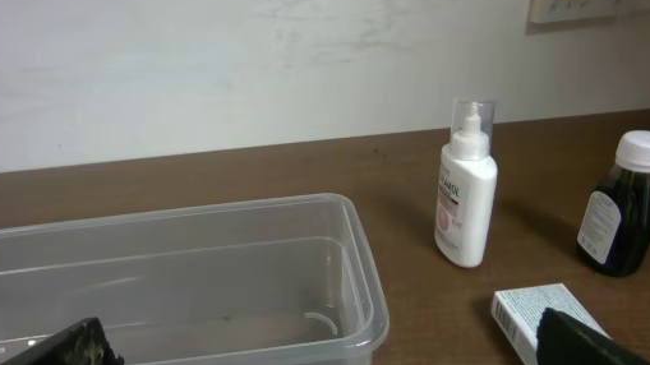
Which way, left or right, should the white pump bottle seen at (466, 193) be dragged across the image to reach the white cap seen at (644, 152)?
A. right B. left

A

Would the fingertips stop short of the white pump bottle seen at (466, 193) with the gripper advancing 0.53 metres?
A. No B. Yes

A

